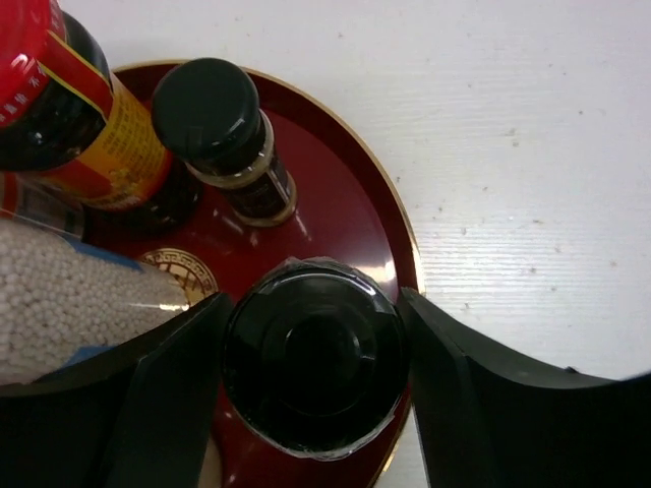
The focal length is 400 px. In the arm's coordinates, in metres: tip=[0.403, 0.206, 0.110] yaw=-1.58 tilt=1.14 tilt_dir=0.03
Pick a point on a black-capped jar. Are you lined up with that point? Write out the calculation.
Black-capped jar: at (315, 351)
Going straight down, the gripper lands at: (313, 299)
Error right in the picture ≈ 0.004 m
Error up in the picture ≈ -0.019 m
Picture right, in the arm's axes = (cos(yaw), sin(yaw)) = (cos(-1.58), sin(-1.58)) = (-0.009, -1.000)
Picture up, in the arm's axes = (-sin(yaw), cos(yaw)) = (1.000, -0.009)
Move = error right * picture right + error up * picture up = 0.004 * (-0.009, -1.000) + (-0.019) * (1.000, -0.009) = (-0.019, -0.004) m
Goal = tip + move = (0.403, 0.206) + (-0.019, -0.004) = (0.384, 0.202) m
Distance to move = sqrt((-0.019)^2 + (-0.004)^2) = 0.019 m
Lined up (within 0.02 m)? 0.019 < 0.02, so yes
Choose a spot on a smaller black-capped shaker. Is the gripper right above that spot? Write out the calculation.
Smaller black-capped shaker: at (219, 127)
Going straight down, the gripper lands at: (313, 299)
Error right in the picture ≈ -0.031 m
Error up in the picture ≈ 0.059 m
Picture right, in the arm's axes = (cos(yaw), sin(yaw)) = (cos(-1.58), sin(-1.58)) = (-0.009, -1.000)
Picture up, in the arm's axes = (-sin(yaw), cos(yaw)) = (1.000, -0.009)
Move = error right * picture right + error up * picture up = -0.031 * (-0.009, -1.000) + 0.059 * (1.000, -0.009) = (0.059, 0.030) m
Goal = tip + move = (0.403, 0.206) + (0.059, 0.030) = (0.462, 0.236) m
Distance to move = sqrt(0.059^2 + 0.030^2) = 0.066 m
Lined up (within 0.02 m)? 0.066 >= 0.02, so no
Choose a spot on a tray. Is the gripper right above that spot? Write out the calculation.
Tray: at (397, 214)
Going straight down, the gripper lands at: (313, 299)
Error right in the picture ≈ 0.038 m
Error up in the picture ≈ 0.054 m
Picture right, in the arm's axes = (cos(yaw), sin(yaw)) = (cos(-1.58), sin(-1.58)) = (-0.009, -1.000)
Picture up, in the arm's axes = (-sin(yaw), cos(yaw)) = (1.000, -0.009)
Move = error right * picture right + error up * picture up = 0.038 * (-0.009, -1.000) + 0.054 * (1.000, -0.009) = (0.054, -0.038) m
Goal = tip + move = (0.403, 0.206) + (0.054, -0.038) = (0.457, 0.168) m
Distance to move = sqrt(0.054^2 + (-0.038)^2) = 0.066 m
Lined up (within 0.02 m)? 0.066 >= 0.02, so no
